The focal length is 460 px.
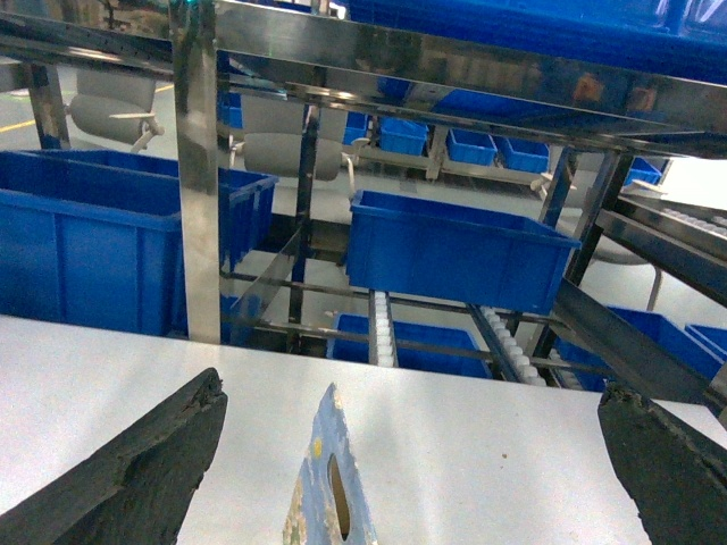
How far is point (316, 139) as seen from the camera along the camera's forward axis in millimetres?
1113

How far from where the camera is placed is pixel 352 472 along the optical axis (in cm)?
22.6

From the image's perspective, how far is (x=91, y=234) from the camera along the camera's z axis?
0.551 metres

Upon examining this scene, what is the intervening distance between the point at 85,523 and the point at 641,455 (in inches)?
3.70

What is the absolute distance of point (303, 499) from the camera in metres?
0.297

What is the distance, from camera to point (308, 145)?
110.8 centimetres

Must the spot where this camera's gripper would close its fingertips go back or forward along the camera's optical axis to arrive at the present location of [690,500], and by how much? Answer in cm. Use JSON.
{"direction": "back", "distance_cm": 2.5}

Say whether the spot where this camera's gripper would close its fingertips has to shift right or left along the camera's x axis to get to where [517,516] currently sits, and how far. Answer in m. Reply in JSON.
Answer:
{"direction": "right", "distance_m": 0.125}

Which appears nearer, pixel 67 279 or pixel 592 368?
pixel 67 279

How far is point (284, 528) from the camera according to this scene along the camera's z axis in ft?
1.139

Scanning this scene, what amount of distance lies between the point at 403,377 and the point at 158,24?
16.53 inches

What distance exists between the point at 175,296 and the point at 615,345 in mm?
807

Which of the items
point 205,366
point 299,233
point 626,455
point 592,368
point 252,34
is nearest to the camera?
point 626,455

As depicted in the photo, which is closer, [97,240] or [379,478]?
[379,478]

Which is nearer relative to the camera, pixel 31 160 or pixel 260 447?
pixel 260 447

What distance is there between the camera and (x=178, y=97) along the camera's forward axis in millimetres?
396

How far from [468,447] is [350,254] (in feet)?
1.813

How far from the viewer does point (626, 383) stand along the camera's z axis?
84.1 centimetres

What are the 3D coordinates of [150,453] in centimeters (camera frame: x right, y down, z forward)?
(-3.4, 2.7, 7.3)

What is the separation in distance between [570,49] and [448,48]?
0.109 metres

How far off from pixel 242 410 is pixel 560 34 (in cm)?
44.1

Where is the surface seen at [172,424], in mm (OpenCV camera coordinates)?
(-33, 24, 79)

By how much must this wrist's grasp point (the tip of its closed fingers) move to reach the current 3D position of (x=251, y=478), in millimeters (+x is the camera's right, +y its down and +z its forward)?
(-105, 144, 287)

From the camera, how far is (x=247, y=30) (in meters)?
0.365

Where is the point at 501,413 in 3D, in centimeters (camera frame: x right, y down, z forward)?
(15.2, 14.4, 50.2)

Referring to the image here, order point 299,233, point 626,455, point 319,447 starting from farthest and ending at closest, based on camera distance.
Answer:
point 299,233
point 319,447
point 626,455

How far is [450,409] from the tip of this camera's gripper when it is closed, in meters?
0.421
